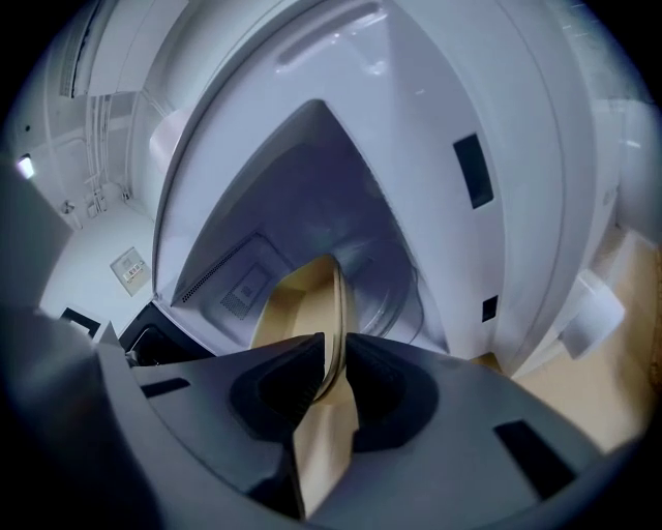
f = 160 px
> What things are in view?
gripper jaws, tan container, white appliance, pipes, wall plate
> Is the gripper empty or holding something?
holding something
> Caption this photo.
A gripper holds a tan container in front of the opening of a white appliance.
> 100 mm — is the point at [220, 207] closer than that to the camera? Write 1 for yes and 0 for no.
1
